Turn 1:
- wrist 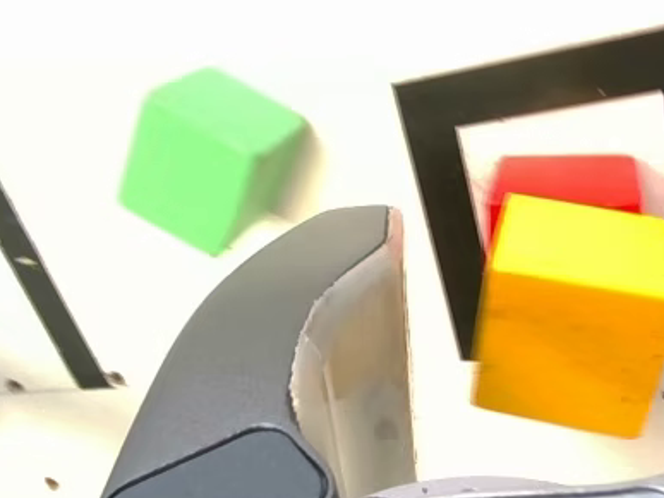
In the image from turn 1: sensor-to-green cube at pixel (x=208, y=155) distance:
0.199 m
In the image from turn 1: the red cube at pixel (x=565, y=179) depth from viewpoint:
0.186 m
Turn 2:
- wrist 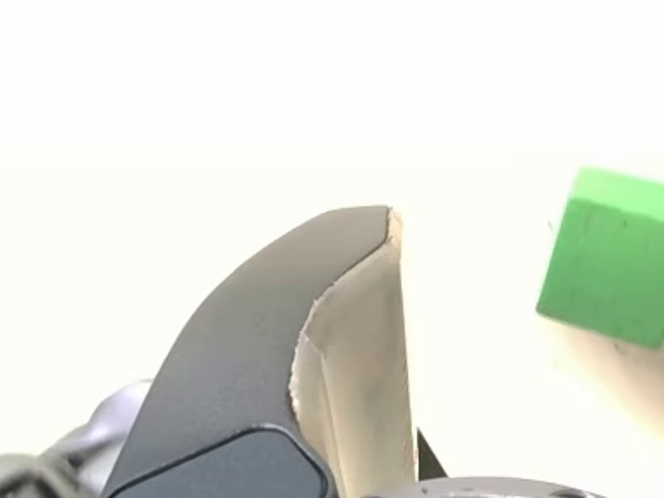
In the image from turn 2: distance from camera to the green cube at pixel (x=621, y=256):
0.186 m
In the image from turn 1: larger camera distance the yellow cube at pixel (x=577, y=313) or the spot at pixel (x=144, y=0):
The spot at pixel (x=144, y=0)
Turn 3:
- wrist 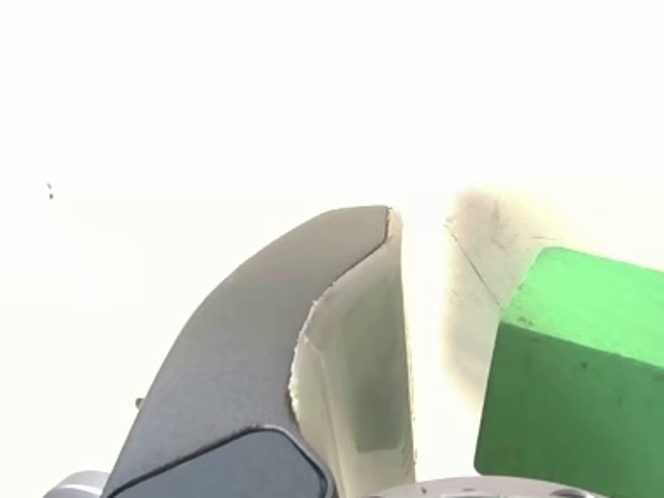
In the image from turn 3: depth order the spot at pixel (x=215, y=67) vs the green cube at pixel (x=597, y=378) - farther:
The spot at pixel (x=215, y=67)
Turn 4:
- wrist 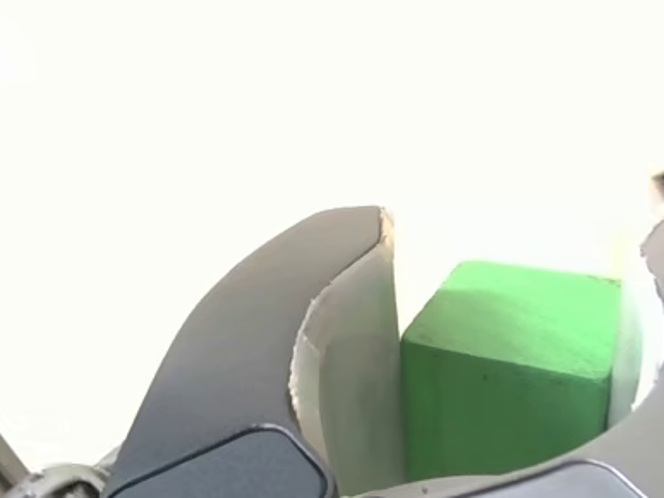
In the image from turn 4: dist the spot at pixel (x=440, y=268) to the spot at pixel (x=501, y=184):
0.048 m
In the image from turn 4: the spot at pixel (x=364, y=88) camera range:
0.284 m
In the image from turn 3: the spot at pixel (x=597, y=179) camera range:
0.145 m
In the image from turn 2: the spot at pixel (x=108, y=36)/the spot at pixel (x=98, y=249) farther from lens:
The spot at pixel (x=98, y=249)
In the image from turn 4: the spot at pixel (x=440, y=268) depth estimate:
0.296 m
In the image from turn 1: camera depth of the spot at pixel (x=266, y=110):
0.220 m
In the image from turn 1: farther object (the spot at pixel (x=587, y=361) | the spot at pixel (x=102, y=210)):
The spot at pixel (x=102, y=210)
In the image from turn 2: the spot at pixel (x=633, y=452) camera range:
0.248 m
